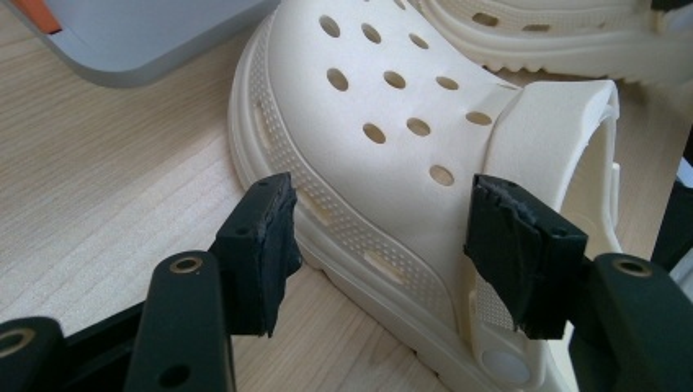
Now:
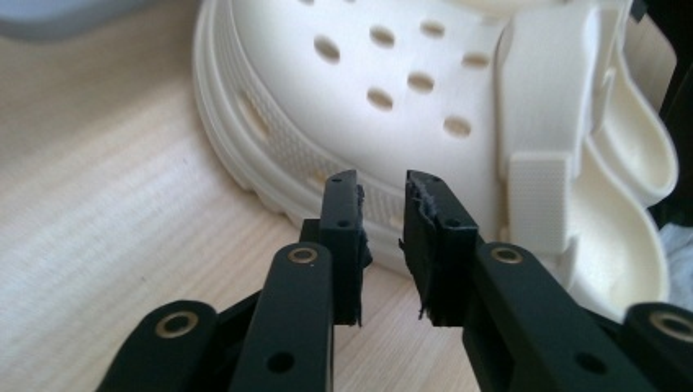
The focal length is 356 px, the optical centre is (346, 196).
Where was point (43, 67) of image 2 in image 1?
[133, 109]
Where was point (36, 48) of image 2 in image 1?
[127, 92]
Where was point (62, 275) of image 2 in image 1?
hidden
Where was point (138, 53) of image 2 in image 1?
[206, 89]
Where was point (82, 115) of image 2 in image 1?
[166, 147]
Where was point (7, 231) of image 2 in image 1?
[117, 251]
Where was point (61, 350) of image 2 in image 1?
hidden
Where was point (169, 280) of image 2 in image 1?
hidden
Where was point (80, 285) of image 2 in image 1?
hidden
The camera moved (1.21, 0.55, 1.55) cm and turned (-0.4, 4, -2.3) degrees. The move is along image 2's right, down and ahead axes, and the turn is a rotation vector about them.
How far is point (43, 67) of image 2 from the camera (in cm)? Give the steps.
Match in image 1: (133, 109)
Lens distortion: small
With the camera's turn undone = (133, 109) rotated by (0.4, -4, 2.3) degrees = (101, 93)
Disparity in x = 101 - 43 = 58 px
Pixels from centre = 101 - 346 = -245 px
Depth = (focal length * move right - pixels from centre * move ahead) / disparity = (356 * 1.21 - (-245) * 1.55) / 58 = (430.76 - (-379.75)) / 58 = 810.51 / 58 = 14.0 cm
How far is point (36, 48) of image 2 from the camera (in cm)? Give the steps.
Match in image 1: (127, 92)
Lens distortion: small
With the camera's turn undone = (127, 92) rotated by (0.4, -4, 2.3) degrees = (95, 75)
Disparity in x = 95 - 36 = 59 px
Pixels from centre = 95 - 346 = -251 px
Depth = (focal length * move right - pixels from centre * move ahead) / disparity = (356 * 1.21 - (-251) * 1.55) / 59 = (430.76 - (-389.05)) / 59 = 819.81 / 59 = 13.9 cm
